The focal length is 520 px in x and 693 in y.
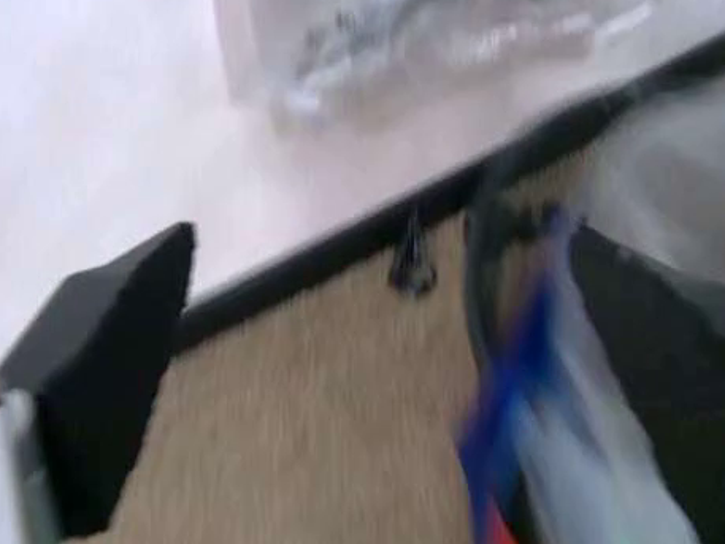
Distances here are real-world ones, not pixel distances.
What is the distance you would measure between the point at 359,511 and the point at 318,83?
28.6 centimetres

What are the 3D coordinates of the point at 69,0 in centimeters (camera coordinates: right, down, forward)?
(-20.7, -14.3, 34.5)

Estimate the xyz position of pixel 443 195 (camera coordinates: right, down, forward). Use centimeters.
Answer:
(9.4, -6.7, 60.4)

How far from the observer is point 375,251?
604mm

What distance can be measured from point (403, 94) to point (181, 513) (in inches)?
13.93

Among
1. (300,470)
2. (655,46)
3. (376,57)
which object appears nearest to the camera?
(376,57)

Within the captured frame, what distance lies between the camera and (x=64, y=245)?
443 millimetres

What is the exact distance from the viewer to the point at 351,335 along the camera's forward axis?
1.849ft

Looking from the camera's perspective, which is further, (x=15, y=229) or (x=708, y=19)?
(x=708, y=19)

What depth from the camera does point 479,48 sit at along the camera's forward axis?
42.4 cm

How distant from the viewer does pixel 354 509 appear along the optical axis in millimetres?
476

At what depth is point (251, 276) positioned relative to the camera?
55.2 cm

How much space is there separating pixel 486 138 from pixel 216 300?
1.070ft

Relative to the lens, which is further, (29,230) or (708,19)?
(708,19)

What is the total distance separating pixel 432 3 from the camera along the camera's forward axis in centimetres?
40.5

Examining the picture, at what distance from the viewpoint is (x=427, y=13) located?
0.41m

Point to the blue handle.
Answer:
(514, 386)

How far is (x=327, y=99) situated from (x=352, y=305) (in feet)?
0.72
